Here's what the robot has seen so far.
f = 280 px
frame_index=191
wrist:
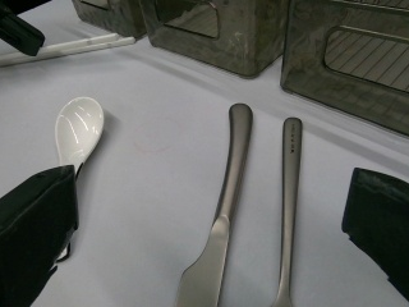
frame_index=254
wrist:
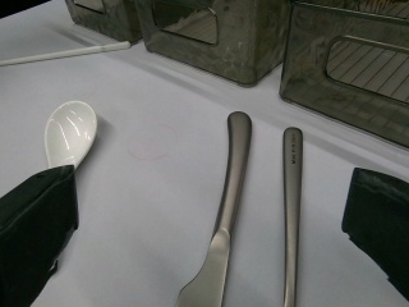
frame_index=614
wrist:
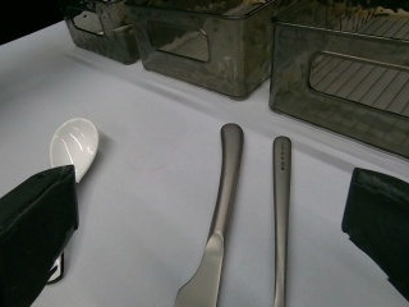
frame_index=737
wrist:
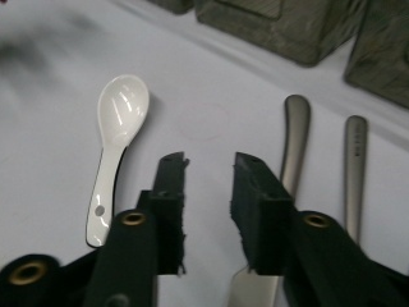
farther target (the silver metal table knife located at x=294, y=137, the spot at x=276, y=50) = The spot at x=276, y=50
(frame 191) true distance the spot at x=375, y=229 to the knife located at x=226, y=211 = 9.4 cm
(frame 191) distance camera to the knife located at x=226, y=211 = 16.7 cm
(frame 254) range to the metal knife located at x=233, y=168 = 18.4 cm
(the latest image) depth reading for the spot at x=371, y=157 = 17.7 cm
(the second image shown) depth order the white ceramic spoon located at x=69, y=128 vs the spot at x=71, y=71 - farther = The spot at x=71, y=71
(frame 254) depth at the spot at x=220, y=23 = 22.6 cm
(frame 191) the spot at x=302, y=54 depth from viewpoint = 20.6 cm
